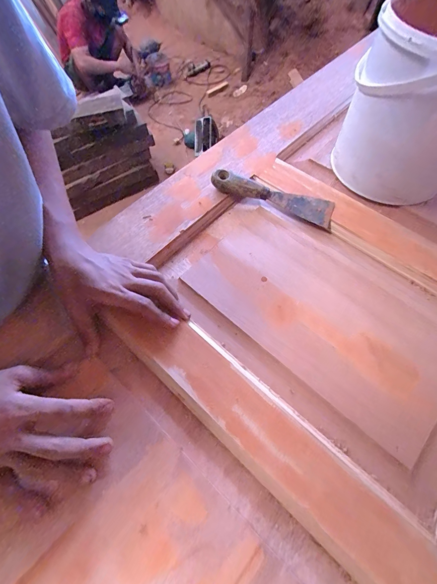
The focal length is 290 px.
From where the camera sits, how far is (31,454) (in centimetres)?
26.0

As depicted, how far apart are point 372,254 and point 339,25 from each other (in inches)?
98.42

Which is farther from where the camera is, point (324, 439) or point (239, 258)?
point (239, 258)

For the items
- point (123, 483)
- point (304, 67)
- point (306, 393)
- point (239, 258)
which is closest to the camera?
point (123, 483)

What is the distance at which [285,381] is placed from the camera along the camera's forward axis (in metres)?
0.319

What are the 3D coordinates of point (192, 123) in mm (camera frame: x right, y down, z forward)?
(-187, -1233, 2109)

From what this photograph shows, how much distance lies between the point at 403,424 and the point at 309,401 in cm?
9.6

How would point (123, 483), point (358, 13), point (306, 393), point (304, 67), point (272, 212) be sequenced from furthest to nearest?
1. point (304, 67)
2. point (358, 13)
3. point (272, 212)
4. point (306, 393)
5. point (123, 483)

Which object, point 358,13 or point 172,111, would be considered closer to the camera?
point 358,13

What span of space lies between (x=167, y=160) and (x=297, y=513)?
6.788 feet

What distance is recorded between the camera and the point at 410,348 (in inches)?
13.46

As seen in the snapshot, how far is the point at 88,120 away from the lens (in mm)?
1454

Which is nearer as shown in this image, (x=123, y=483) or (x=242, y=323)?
(x=123, y=483)

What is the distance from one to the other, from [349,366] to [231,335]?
0.455 feet

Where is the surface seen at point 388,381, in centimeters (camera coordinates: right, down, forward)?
(18.8, 9.9, 32.0)

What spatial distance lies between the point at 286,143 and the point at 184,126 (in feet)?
6.413

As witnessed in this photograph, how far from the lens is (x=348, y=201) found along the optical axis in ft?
1.419

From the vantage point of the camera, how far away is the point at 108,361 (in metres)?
0.329

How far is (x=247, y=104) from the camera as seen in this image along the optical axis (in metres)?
2.301

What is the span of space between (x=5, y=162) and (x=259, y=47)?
2627mm

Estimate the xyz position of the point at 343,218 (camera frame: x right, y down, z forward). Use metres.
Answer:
(0.182, -0.108, 0.421)

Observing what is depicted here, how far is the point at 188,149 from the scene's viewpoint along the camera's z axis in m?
2.098

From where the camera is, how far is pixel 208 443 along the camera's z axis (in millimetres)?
292
